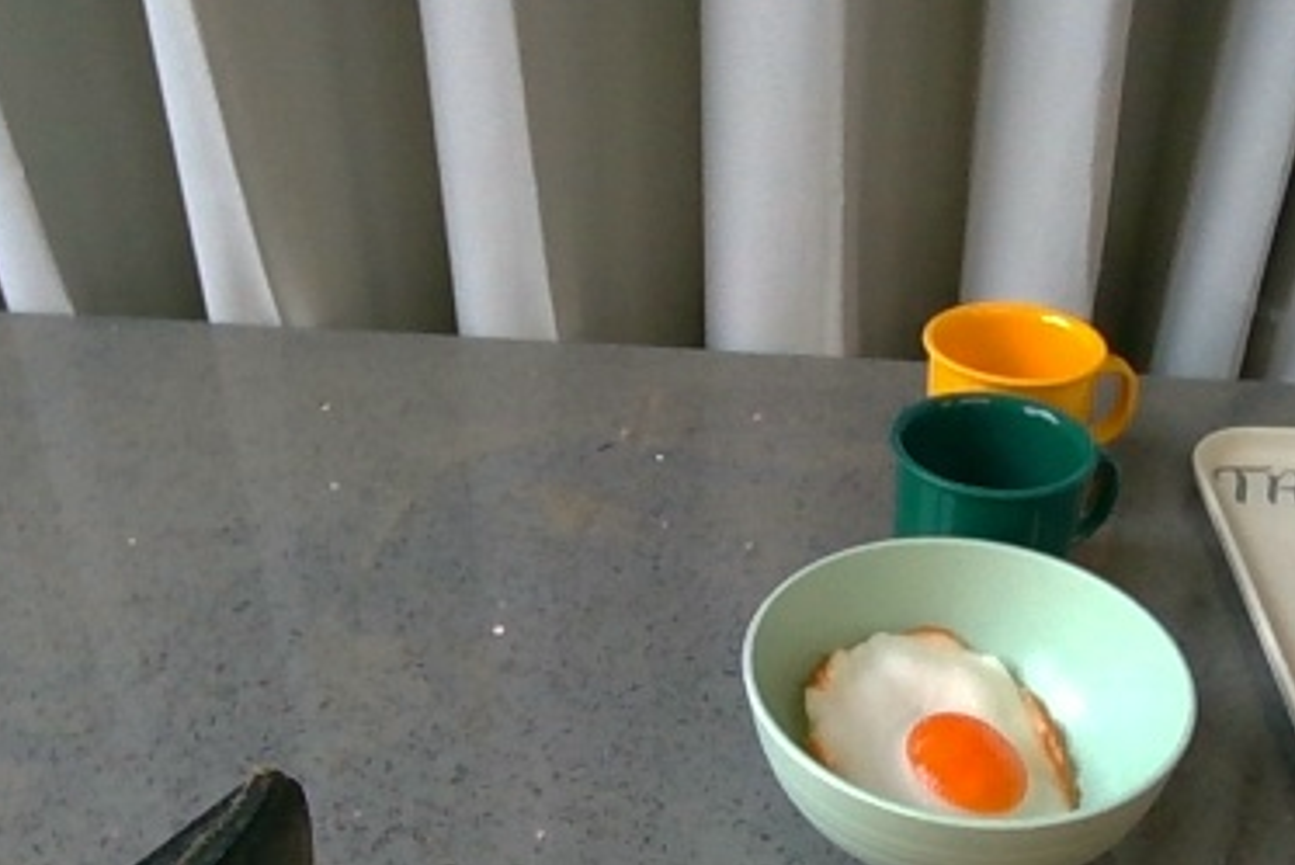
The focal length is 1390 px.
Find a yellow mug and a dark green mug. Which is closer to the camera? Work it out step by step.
Yellow mug: at (1029, 352), depth ≈ 61.2 cm
Dark green mug: at (1022, 460), depth ≈ 52.7 cm
Comparison: 52.7 < 61.2
Closer: dark green mug
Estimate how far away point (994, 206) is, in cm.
66.5
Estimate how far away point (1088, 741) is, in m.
0.438
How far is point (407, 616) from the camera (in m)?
0.521
